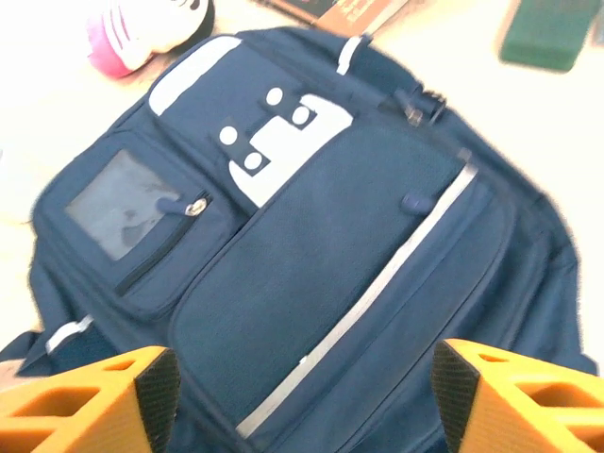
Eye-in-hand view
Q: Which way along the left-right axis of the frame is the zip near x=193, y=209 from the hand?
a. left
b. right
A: a
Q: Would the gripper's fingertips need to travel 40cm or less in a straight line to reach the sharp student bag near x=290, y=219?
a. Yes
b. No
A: a
